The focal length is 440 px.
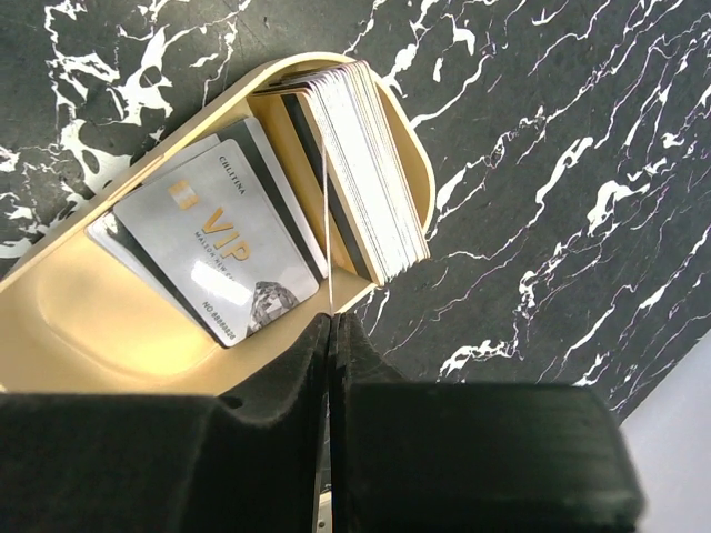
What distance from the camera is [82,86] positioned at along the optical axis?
16.9cm

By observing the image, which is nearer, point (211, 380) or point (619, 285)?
point (211, 380)

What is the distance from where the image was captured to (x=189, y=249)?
7.54 inches

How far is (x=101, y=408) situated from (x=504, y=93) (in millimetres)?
253

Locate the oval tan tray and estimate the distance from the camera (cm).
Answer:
[66, 322], 20.0 cm

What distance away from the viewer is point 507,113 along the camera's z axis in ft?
0.80

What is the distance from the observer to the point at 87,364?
0.684ft

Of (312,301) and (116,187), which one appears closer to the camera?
(116,187)

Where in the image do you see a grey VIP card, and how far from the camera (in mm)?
[222, 250], 197 mm

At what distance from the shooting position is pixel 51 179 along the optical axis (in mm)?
178

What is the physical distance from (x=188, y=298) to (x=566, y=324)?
280mm

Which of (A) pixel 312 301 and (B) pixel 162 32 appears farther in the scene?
(A) pixel 312 301

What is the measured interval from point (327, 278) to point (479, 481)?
195 mm

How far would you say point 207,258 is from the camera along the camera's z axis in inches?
7.71

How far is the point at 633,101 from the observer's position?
0.28m

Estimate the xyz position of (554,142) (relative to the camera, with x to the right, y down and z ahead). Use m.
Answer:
(0.121, -0.078, 0.265)

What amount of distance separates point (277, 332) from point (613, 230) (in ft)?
0.84

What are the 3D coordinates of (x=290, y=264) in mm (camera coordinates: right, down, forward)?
(-32, -3, 212)

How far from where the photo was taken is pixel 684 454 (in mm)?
427
